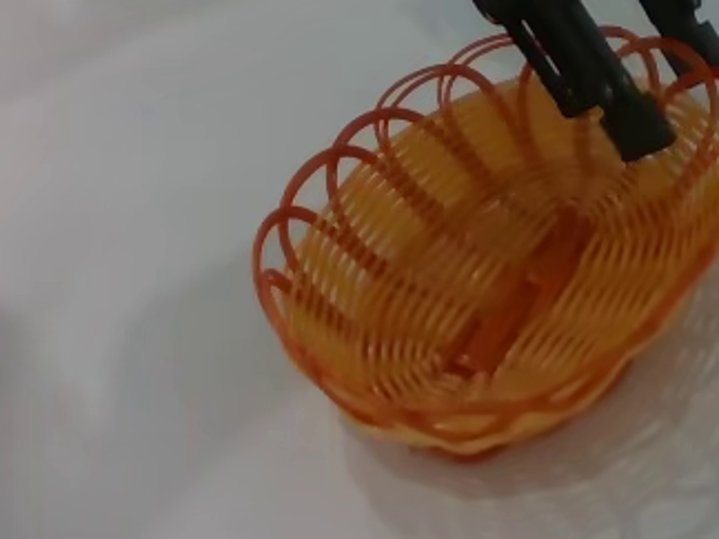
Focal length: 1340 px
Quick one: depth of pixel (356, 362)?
About 37.7 centimetres.
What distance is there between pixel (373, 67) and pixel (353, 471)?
Looks like 21.0 centimetres.
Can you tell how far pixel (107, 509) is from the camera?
36.7 centimetres from the camera.
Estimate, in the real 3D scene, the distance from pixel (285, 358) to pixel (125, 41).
About 22.3 centimetres apart.
